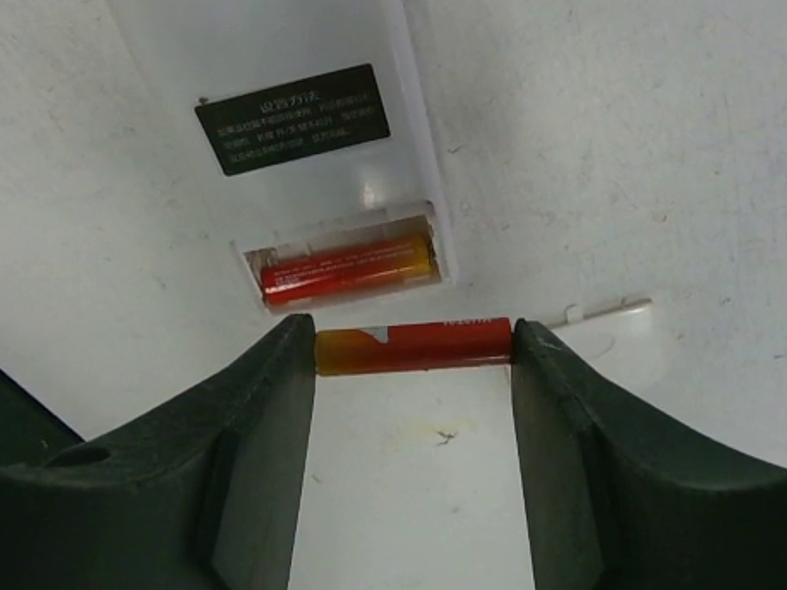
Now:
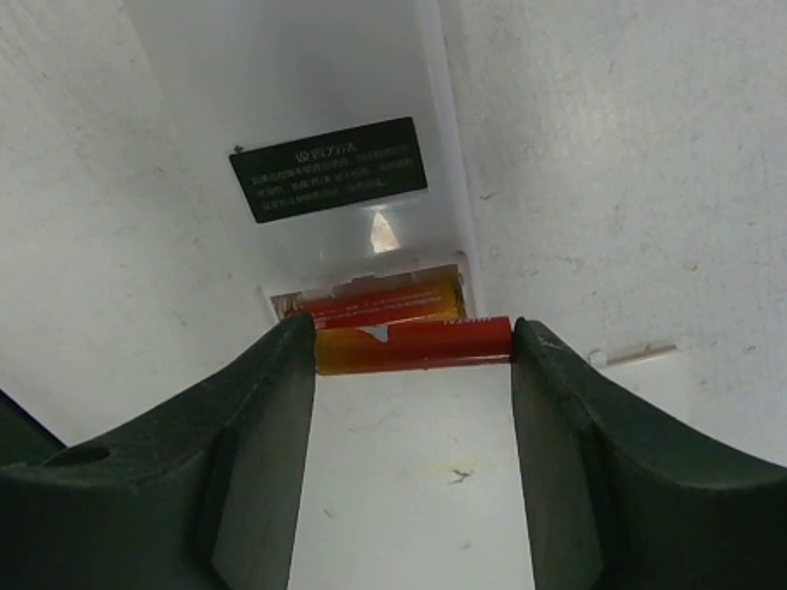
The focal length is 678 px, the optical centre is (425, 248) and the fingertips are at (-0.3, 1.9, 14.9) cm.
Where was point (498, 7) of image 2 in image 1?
out of view
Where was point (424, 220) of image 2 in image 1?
[389, 169]
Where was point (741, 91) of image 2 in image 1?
[700, 37]
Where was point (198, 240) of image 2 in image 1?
[172, 201]
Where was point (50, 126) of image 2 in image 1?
[21, 87]
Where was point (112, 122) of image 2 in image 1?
[82, 82]
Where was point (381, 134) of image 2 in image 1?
[342, 82]
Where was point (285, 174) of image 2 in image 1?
[250, 125]
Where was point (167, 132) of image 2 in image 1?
[136, 91]
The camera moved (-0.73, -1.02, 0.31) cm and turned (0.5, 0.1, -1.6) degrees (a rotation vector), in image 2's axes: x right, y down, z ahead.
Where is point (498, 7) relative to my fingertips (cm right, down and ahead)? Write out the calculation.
Match in image 1: out of view, so can't triangulate
Depth: about 13.6 cm
Right of the camera = (x - centre x) * depth / focal length = (498 - 425) * 13.6 / 678 = 1.5 cm
Down from the camera = (y - centre y) * depth / focal length = (7 - 248) * 13.6 / 678 = -4.8 cm
Offset = (right, down, depth) - fingertips = (1.5, -4.8, 13.6) - (-0.3, 1.9, 14.9) = (1.8, -6.7, -1.3) cm
If I closed now, would that point be between the fingertips? no
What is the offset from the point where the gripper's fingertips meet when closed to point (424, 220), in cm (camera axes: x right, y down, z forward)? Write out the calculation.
Match in image 1: (389, 169)
Lens distortion: small
Without the rotation = (389, 169) rotated by (-0.5, -0.1, 1.6) degrees = (390, 174)
Parallax in y = 174 - 220 = -46 px
Pixels from centre = 174 - 248 = -74 px
Depth = (focal length * move down - pixels from centre * move ahead) / parallax = (678 * (-1.02) - (-74) * 0.31) / (-46) = (-691.56 - (-22.94)) / (-46) = -668.62 / (-46) = 14.5 cm
Right of the camera = (x - centre x) * depth / focal length = (424 - 425) * 14.5 / 678 = 0.0 cm
Down from the camera = (y - centre y) * depth / focal length = (220 - 248) * 14.5 / 678 = -0.6 cm
Offset = (right, down, depth) - fingertips = (0.0, -0.6, 14.5) - (-0.3, 1.9, 14.9) = (0.3, -2.5, -0.4) cm
If I closed now, would that point be between the fingertips? no
